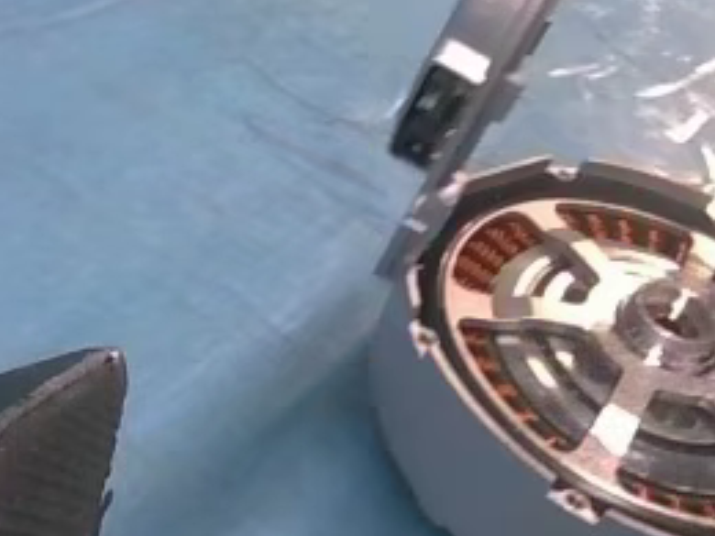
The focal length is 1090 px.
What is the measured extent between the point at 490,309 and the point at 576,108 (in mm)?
134

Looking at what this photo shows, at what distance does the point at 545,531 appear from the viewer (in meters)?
0.151

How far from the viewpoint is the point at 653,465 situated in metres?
0.158

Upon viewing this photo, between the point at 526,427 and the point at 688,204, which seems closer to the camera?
the point at 526,427

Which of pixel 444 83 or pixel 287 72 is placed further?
pixel 287 72

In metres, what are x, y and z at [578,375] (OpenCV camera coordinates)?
(0.034, 0.017, 0.168)

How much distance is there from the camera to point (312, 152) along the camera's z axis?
0.244 metres

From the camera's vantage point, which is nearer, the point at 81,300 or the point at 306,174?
the point at 81,300

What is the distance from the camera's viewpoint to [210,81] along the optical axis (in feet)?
0.834

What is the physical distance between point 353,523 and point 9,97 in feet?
0.397

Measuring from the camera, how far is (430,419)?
163mm

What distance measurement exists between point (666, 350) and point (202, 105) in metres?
0.121

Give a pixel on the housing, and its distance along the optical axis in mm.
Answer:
[562, 534], 149 mm

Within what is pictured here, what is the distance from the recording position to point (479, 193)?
0.193 m

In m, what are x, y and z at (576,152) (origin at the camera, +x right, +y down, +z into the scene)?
(0.055, -0.029, 0.274)

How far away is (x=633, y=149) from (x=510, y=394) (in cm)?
14.2

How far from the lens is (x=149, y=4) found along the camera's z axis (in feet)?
0.892

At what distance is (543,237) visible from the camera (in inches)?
7.56
